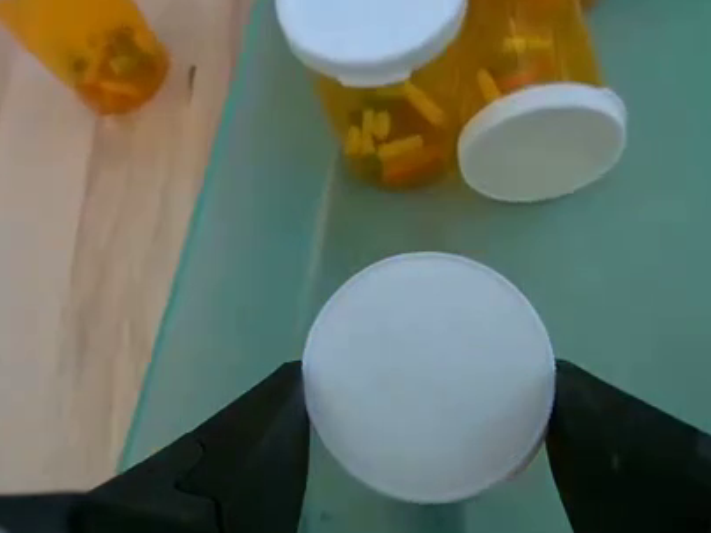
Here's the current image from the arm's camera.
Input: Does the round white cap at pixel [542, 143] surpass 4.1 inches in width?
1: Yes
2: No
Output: 2
